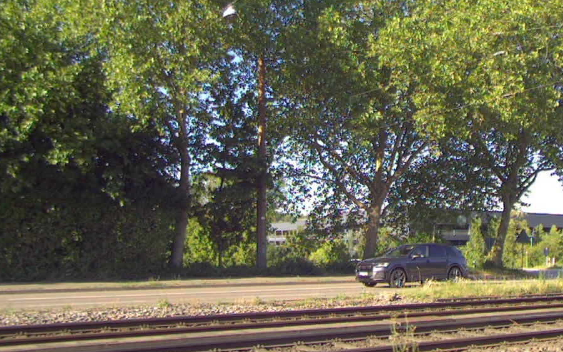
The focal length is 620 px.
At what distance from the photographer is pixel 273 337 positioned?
877 cm

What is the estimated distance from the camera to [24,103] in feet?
75.4

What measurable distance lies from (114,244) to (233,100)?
30.1 ft

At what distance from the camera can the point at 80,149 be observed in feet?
82.9

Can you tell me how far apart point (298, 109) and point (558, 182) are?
25.9 m

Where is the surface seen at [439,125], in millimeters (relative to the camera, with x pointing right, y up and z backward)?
(6965, 2133, -27065)

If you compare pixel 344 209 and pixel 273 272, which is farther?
pixel 344 209

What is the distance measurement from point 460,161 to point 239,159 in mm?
15031

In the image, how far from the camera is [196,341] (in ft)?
27.0

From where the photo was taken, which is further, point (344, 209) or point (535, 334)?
point (344, 209)

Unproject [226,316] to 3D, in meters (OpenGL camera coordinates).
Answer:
(-1.06, -2.60, -11.74)

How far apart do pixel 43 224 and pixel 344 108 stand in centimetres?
1395

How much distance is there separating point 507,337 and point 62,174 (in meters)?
20.9

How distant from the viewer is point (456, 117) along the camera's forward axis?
29.6 m

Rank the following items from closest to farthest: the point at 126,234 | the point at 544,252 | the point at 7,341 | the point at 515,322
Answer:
the point at 7,341 < the point at 515,322 < the point at 126,234 < the point at 544,252

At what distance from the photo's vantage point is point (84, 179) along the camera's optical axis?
26286mm

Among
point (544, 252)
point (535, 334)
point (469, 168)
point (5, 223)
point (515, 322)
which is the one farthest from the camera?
point (544, 252)

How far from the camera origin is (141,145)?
1087 inches

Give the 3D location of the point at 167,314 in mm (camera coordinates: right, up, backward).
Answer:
(-2082, -2448, -11201)

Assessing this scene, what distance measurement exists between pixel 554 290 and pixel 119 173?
1934 centimetres

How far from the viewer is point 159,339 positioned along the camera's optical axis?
8583mm

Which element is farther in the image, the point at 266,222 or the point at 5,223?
the point at 266,222

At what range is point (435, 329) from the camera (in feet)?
33.2
